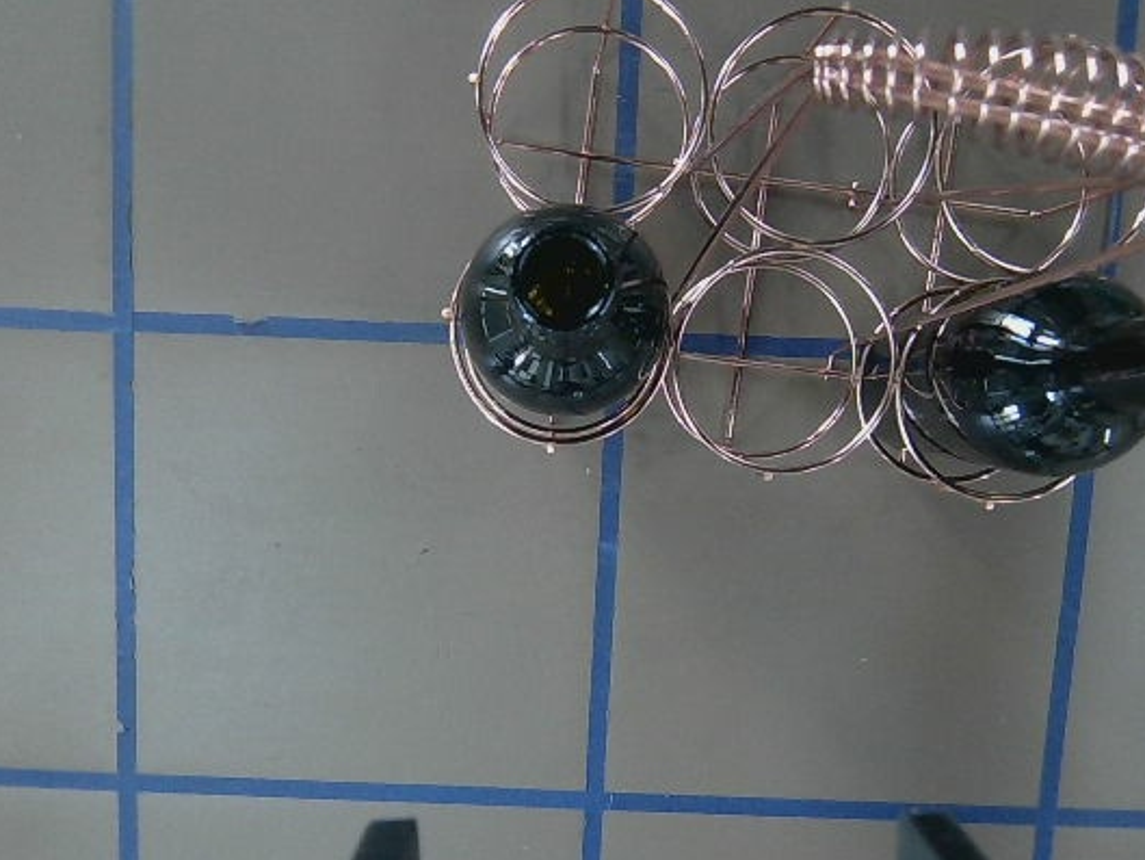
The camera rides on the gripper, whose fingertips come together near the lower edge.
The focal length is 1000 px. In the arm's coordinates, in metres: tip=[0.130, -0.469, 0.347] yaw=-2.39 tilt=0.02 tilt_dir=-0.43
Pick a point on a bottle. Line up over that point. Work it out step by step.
Bottle: at (563, 317)
Where the gripper would land: (612, 550)
Offset right in the picture ≈ -0.015 m
Offset up in the picture ≈ 0.094 m
Picture right, in the arm's axes = (cos(yaw), sin(yaw)) = (cos(-2.39), sin(-2.39)) = (-0.731, -0.683)
Picture up, in the arm's axes = (-sin(yaw), cos(yaw)) = (0.683, -0.731)
Move = offset right · picture right + offset up · picture up = -0.015 · (-0.731, -0.683) + 0.094 · (0.683, -0.731) = (0.075, -0.058) m
Target = tip + move = (0.130, -0.469) + (0.075, -0.058) = (0.205, -0.527) m
Distance to move = √(0.075² + (-0.058)²) = 0.095 m
Lined up already (within 0.02 m)? 0.095 ≥ 0.02, so no
